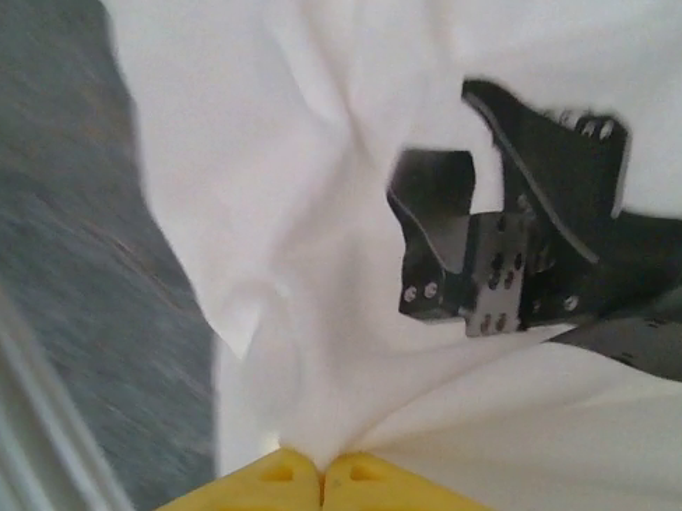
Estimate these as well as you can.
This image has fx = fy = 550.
I'd like to know which is nearer the camera: the spot at pixel (71,62) or the spot at pixel (426,102).
=> the spot at pixel (426,102)
What's the extra depth of the spot at pixel (64,126) beyond the spot at pixel (287,31), in mm? Roughly is fine. Don't use digits.
=> sixty-five millimetres
distance camera the spot at pixel (576,123)
In mm, please. Roughly is fine. Don't use digits.
=> one hundred fifty-eight millimetres
Can you tell if the spot at pixel (25,172) is more than 150 millimetres away from the camera?
=> yes
Is the spot at pixel (519,201) more distant from the camera than 110 millimetres?
=> yes
